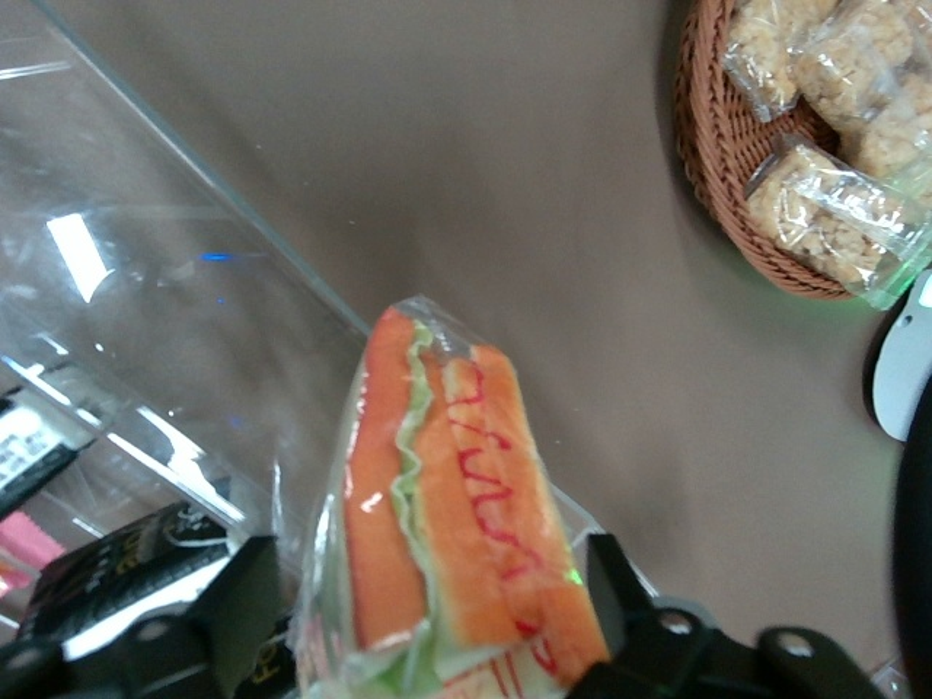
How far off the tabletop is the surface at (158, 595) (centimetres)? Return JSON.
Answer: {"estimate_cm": 14.5}
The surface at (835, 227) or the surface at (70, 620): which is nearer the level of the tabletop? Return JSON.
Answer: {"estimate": "surface at (835, 227)"}
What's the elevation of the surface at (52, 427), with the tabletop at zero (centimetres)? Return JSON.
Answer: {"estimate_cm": 14.3}
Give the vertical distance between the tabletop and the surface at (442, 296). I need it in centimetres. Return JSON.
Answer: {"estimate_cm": 0.0}
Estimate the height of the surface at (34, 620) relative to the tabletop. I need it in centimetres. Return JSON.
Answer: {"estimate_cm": 13.4}
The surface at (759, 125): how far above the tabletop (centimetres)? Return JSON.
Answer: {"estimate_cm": 2.5}
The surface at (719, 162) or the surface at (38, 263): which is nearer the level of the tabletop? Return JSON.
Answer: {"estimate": "surface at (38, 263)"}
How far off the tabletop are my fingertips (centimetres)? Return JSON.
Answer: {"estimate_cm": 19.7}
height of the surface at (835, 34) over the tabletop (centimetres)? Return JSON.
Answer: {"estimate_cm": 6.7}
